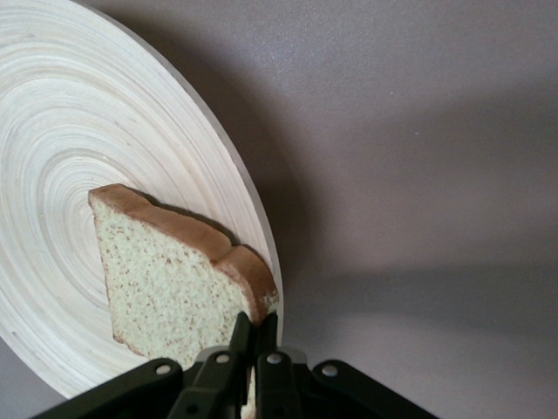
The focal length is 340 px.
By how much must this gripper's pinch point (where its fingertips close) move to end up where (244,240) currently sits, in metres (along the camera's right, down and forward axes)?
(-0.007, -0.045, 0.001)

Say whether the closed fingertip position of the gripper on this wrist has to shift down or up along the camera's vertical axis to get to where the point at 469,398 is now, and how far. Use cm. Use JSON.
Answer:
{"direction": "down", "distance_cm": 4.3}

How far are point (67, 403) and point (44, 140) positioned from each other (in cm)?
19.2

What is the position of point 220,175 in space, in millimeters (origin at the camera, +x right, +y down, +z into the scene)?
(-29, -17, 161)

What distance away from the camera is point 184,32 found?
17.6 centimetres

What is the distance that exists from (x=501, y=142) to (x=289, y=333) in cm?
15.6

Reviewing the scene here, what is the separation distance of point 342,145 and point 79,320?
0.26 metres

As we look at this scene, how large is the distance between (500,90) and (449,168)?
3.6cm

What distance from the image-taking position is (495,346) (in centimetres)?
16.8

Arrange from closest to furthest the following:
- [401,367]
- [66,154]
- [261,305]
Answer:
1. [261,305]
2. [401,367]
3. [66,154]

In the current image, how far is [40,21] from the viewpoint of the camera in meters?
0.17

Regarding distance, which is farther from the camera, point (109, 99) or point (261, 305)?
point (109, 99)

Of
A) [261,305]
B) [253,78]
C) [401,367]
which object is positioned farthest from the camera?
[401,367]

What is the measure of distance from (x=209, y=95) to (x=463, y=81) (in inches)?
4.81

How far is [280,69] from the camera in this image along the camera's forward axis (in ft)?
0.54

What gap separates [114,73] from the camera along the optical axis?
0.546ft

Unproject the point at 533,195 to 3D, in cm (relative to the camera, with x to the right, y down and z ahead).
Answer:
(10.6, -0.6, 14.0)

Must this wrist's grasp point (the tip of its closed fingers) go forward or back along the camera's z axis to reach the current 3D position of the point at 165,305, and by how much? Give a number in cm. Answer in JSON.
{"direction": "forward", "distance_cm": 2.5}

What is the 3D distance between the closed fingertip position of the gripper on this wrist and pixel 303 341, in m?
0.06

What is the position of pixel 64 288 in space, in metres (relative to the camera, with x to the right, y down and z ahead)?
(-0.177, 0.063, 0.273)

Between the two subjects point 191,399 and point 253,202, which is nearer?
point 191,399

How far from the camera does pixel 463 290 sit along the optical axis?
0.540 feet

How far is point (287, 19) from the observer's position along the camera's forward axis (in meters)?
0.15

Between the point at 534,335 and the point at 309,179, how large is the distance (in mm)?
131

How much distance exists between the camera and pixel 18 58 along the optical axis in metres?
0.19

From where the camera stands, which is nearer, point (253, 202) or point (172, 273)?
point (253, 202)

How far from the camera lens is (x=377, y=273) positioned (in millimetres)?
179
